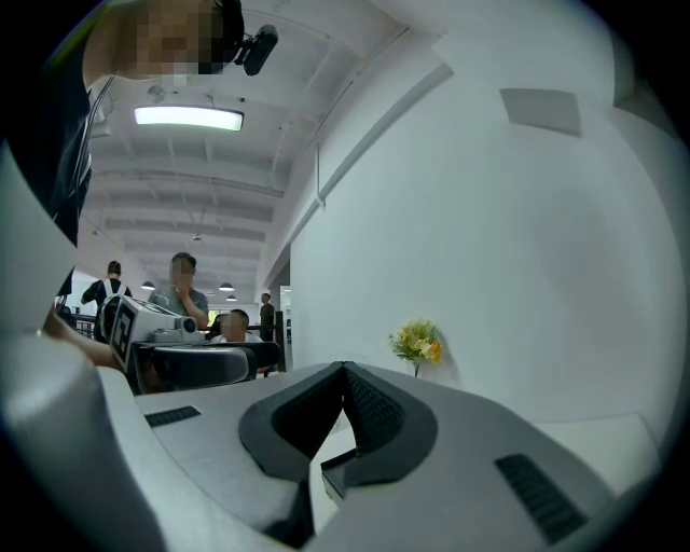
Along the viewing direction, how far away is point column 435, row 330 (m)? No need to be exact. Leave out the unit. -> 0.50
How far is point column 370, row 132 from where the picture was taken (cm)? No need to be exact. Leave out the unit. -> 76
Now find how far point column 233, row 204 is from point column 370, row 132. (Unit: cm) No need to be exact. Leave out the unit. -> 364
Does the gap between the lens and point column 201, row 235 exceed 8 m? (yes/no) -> No.
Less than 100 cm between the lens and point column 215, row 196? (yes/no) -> No.
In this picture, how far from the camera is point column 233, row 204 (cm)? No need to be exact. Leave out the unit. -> 307
